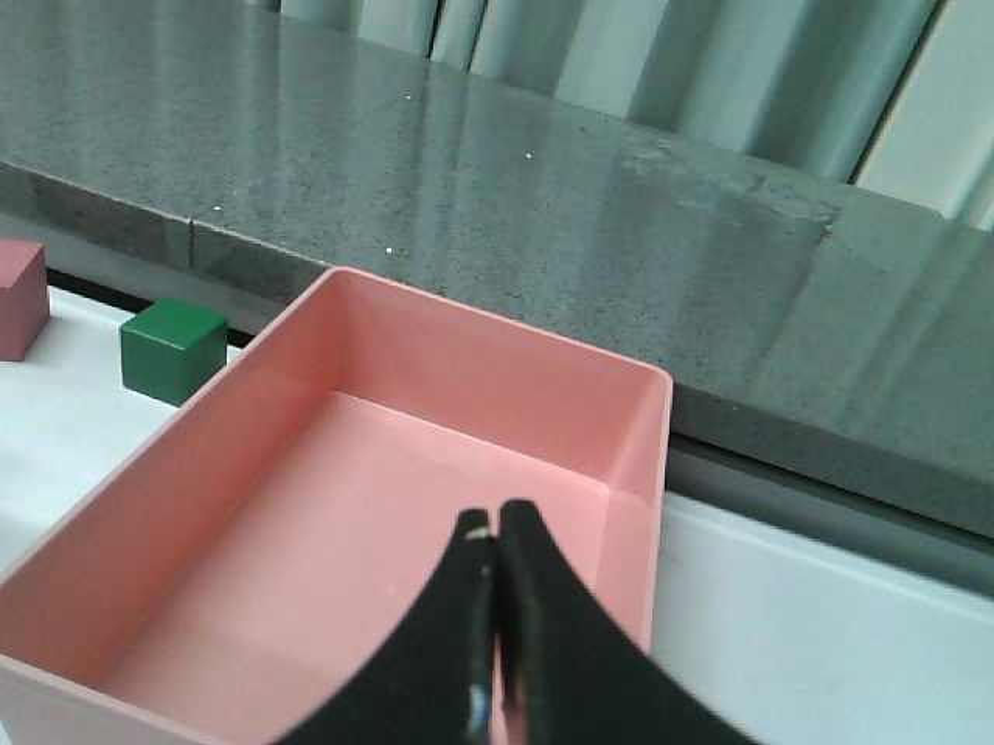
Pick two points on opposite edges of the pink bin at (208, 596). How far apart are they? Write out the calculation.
Actual size: about 26.6 cm
Edge pixels: (75, 507), (659, 502)
Size in the image = sqrt((659 - 75)^2 + (507 - 502)^2) = 584 px
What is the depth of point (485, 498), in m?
0.49
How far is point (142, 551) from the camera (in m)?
0.36
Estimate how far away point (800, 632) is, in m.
0.47
